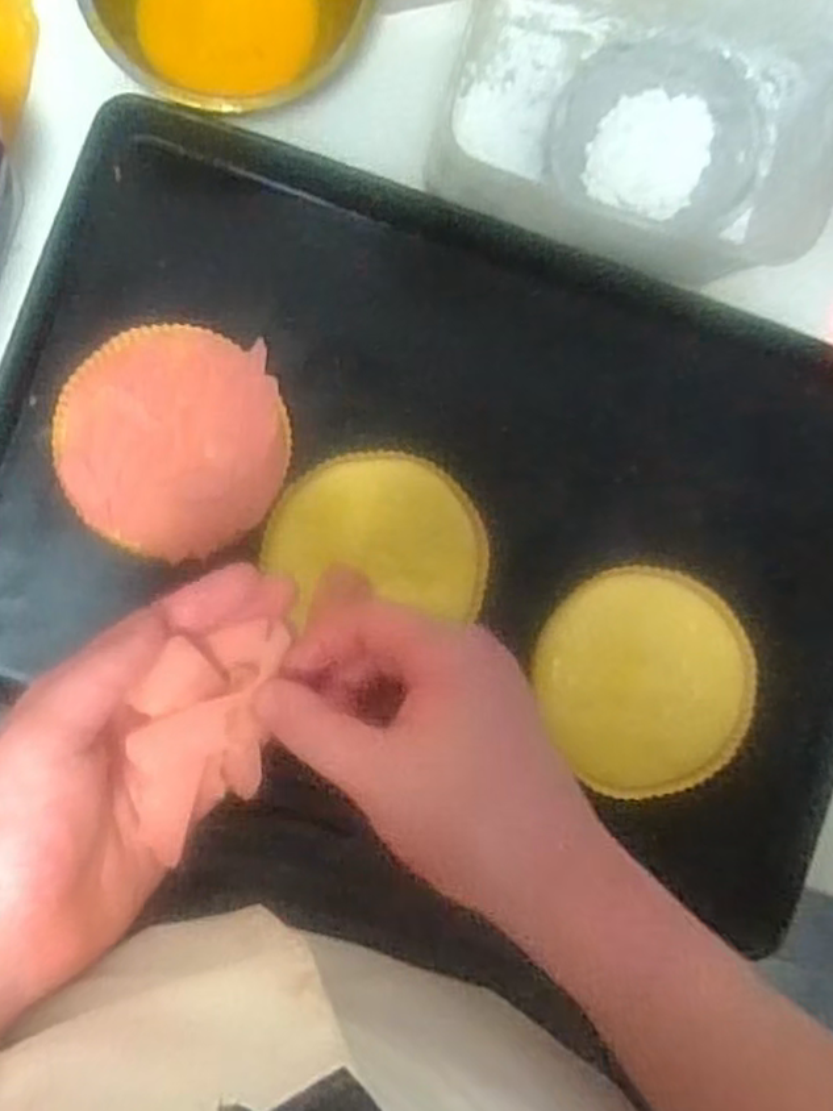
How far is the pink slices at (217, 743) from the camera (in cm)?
37.8
